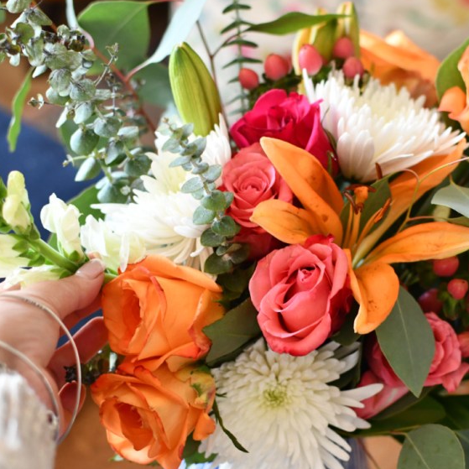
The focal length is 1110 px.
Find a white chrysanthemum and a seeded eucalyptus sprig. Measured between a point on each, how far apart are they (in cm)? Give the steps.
White chrysanthemum: pixel (378, 127), depth ≈ 63.8 cm
Seeded eucalyptus sprig: pixel (207, 199), depth ≈ 59.2 cm
Gap across the image ≈ 10.5 cm
Depth gap = 63.8 - 59.2 = 4.6 cm
Distance = √(gap across the image² + depth gap²) = √(10.5² + 4.6²) = 11.5 cm
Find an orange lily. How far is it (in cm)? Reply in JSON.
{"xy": [365, 237], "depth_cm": 65.8}
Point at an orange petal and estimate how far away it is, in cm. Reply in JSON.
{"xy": [427, 243], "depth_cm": 62.3}
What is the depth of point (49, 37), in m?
0.583
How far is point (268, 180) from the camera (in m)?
0.623
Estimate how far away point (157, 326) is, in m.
0.597
